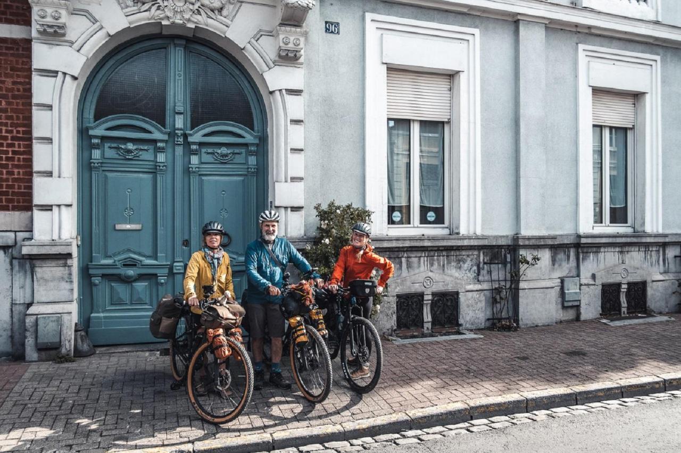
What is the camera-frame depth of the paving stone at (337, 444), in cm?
460.9
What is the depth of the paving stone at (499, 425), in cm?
505.5
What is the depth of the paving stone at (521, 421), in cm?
515.2
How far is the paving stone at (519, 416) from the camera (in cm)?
531.2
